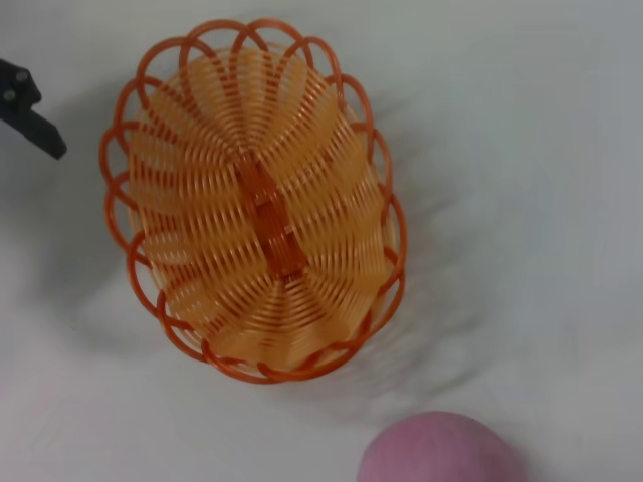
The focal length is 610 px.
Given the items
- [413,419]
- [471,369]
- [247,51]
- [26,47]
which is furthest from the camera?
[26,47]

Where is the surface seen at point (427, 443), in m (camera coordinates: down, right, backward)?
(0.070, 0.035, -0.213)

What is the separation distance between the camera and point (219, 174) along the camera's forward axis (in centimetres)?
30.7

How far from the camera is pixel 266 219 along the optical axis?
29.6 cm

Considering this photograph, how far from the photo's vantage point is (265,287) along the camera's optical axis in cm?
28.0

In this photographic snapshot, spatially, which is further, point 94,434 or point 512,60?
point 512,60

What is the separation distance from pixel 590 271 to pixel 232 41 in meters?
0.22

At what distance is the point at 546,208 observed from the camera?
0.937 ft

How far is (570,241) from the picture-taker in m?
0.28

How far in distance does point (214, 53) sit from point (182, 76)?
20mm

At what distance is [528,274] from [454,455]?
101 mm

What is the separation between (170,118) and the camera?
30.7 cm

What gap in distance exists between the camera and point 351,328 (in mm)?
251

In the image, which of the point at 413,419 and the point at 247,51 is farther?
the point at 247,51

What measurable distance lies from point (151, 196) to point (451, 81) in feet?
0.53

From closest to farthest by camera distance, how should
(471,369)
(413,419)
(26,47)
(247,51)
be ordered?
(413,419) < (471,369) < (247,51) < (26,47)

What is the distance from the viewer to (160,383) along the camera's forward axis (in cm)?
28.2

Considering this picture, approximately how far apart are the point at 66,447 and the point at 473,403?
0.599 feet

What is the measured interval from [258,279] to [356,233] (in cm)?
5.0

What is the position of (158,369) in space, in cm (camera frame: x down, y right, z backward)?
(5.9, -7.9, -28.5)

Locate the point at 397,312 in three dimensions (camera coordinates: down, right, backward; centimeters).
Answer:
(3.2, 3.2, -27.8)

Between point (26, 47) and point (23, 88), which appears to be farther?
point (26, 47)

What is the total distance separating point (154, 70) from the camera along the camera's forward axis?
34.2cm
